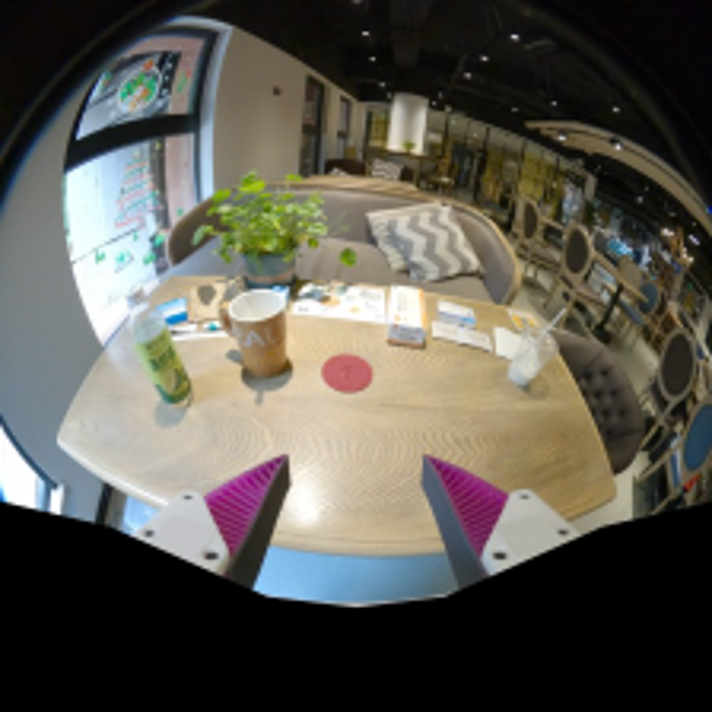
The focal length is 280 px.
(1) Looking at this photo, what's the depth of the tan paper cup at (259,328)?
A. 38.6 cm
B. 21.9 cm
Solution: A. 38.6 cm
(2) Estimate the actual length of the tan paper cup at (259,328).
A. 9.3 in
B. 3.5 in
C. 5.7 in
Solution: C. 5.7 in
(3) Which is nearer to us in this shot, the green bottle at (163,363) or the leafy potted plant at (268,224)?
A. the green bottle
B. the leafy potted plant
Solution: A. the green bottle
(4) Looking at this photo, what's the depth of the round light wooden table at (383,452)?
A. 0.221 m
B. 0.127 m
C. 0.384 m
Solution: C. 0.384 m
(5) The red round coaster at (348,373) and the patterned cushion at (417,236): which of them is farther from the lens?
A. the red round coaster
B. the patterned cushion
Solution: B. the patterned cushion
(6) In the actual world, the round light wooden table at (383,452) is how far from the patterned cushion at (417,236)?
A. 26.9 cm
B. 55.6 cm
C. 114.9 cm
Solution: C. 114.9 cm
